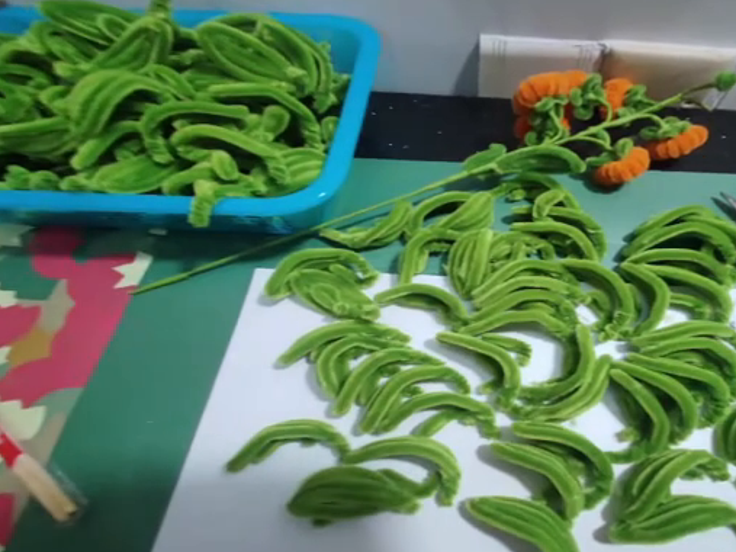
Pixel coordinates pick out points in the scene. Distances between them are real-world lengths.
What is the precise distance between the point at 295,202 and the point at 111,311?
13.8 centimetres

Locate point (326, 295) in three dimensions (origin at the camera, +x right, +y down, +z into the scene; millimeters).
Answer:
(-20, 15, 262)

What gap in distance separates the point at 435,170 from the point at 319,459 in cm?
24.8

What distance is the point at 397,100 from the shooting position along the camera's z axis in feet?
1.21

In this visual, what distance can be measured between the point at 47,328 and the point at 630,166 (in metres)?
0.36

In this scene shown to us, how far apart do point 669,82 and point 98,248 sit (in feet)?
1.31

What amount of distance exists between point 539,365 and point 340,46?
29.7 cm

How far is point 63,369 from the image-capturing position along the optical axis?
0.28m

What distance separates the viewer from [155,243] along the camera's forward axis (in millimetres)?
323

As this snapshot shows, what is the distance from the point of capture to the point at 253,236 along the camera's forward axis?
31.3 centimetres

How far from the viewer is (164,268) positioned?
30.6 centimetres

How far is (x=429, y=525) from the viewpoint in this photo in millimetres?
194

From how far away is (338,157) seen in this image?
0.836 ft

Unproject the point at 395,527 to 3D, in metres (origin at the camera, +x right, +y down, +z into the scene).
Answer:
(0.012, 0.145, 0.193)

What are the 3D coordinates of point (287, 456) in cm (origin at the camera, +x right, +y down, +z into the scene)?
(-3.7, 11.4, 22.5)

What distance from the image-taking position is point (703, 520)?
15.8cm

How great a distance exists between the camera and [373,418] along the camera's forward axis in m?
0.21
